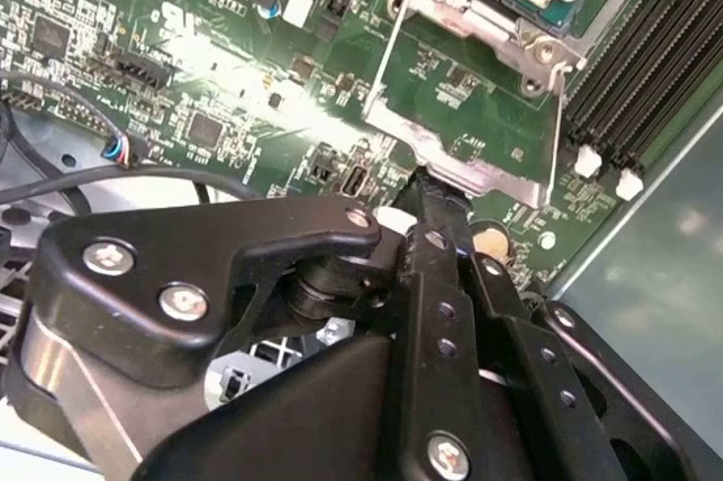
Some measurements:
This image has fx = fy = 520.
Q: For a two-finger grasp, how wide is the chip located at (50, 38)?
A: 0.5 inches
